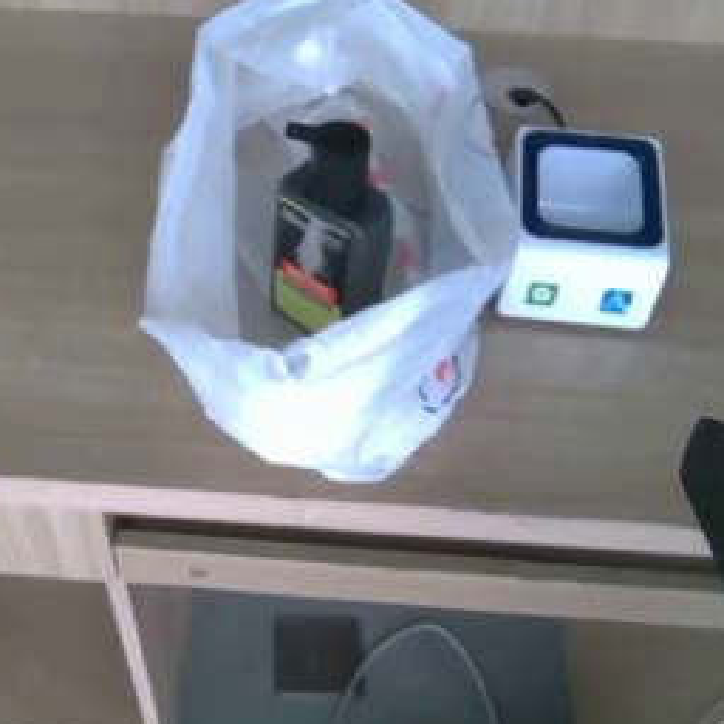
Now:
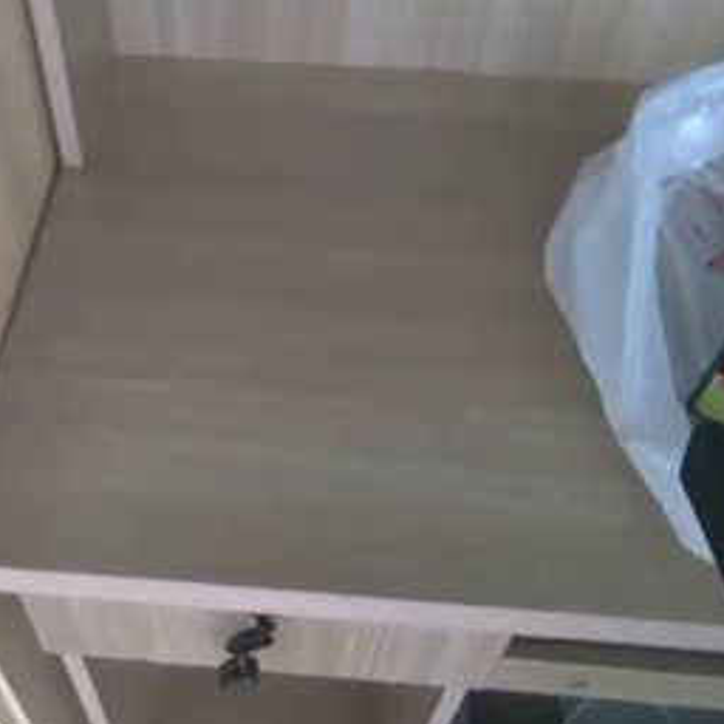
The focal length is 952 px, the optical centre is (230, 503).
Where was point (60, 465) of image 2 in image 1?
out of view
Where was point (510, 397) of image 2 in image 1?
[113, 298]
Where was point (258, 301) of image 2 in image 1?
out of view
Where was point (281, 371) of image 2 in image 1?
out of view
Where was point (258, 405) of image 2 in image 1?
out of view
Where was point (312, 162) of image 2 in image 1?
out of view
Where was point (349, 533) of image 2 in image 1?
out of view
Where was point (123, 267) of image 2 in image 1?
out of view
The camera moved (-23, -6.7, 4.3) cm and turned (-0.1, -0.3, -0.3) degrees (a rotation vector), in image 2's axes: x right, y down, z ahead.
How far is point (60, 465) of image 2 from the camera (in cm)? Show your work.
Same point in image 1: out of view, so can't triangulate
Estimated depth ~ 51.6 cm
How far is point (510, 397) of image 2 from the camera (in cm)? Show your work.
Same point in image 1: (113, 298)
Lens distortion: small
With the camera's turn undone = (113, 298) rotated by (0.1, 0.3, 0.3) degrees = (119, 296)
Parallax in x = 119 - 510 = -391 px
Pixels from centre = 119 - 230 = -111 px
Depth = (focal length * move right - pixels from centre * move ahead) / parallax = (952 * (-23) - (-111) * 4.3) / (-391) = (-21896 - (-477.3)) / (-391) = -21418.7 / (-391) = 54.8 cm
